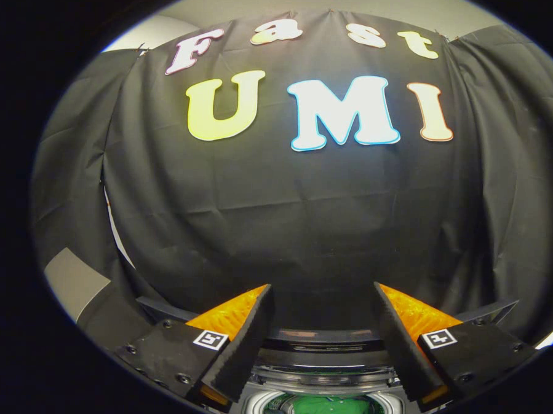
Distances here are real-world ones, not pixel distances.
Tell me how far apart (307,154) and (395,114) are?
1.136ft

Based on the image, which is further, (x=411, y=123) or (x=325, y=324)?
(x=325, y=324)

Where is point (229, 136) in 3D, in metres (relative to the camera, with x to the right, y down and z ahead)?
(-0.175, -0.276, 0.646)

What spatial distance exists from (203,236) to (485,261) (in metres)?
1.06

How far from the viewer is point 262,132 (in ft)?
2.06

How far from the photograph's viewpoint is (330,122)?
22.15 inches

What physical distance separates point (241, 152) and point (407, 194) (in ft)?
1.91

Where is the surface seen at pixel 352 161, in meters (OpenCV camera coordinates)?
(0.229, -0.165, 0.574)

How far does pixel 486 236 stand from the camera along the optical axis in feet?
1.29

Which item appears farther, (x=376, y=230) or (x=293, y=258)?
(x=293, y=258)

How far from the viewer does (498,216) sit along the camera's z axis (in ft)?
1.14

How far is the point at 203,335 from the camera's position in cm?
7.1

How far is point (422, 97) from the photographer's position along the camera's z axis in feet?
1.59

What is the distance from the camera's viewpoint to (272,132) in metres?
0.62

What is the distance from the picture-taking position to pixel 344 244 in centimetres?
63.1

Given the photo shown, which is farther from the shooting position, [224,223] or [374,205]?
[224,223]

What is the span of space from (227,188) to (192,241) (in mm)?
287

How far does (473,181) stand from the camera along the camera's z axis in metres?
0.46

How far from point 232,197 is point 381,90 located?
64.9 centimetres

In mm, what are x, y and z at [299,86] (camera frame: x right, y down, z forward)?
(49, -469, 564)

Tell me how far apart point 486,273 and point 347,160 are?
2.356ft
